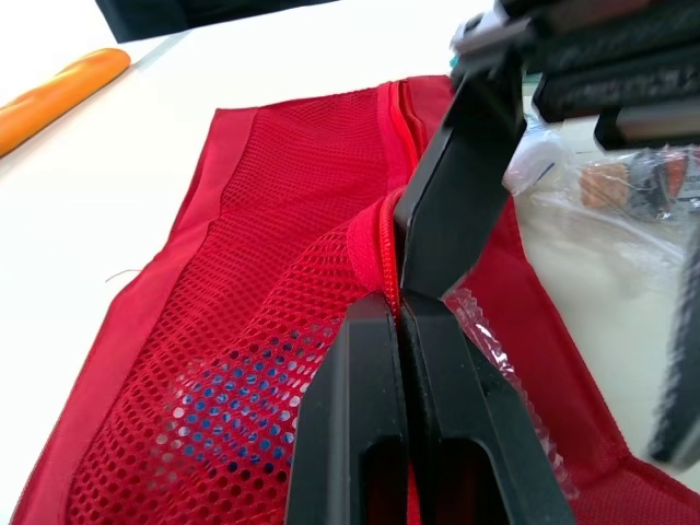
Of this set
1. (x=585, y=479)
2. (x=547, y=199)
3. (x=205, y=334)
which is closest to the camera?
(x=585, y=479)

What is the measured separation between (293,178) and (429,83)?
0.119 m

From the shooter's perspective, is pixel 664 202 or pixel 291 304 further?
pixel 664 202

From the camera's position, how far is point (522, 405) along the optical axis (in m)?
0.061

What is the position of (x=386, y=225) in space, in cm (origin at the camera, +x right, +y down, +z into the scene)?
(0.8, -0.9, 10.5)

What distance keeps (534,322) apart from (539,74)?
0.080 metres

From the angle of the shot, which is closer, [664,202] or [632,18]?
[632,18]

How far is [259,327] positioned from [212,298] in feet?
0.162

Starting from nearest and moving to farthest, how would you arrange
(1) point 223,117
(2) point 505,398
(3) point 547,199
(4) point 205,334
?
(2) point 505,398 → (4) point 205,334 → (3) point 547,199 → (1) point 223,117

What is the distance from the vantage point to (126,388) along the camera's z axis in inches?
5.30

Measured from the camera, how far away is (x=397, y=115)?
251 mm

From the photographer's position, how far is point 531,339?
0.462ft

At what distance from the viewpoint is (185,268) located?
19.1cm

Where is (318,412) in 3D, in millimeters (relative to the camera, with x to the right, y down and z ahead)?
(-5, 21, 61)

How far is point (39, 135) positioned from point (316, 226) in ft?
1.175

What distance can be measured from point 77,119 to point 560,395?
18.44 inches

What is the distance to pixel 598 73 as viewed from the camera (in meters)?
0.092

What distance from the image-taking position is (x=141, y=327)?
0.546ft

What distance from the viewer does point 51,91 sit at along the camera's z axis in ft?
1.406

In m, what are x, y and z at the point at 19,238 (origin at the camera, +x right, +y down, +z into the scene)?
(-0.205, -0.015, 0.258)

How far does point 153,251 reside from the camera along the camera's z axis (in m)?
0.217

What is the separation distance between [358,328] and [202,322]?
0.104m

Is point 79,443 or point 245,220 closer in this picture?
point 79,443
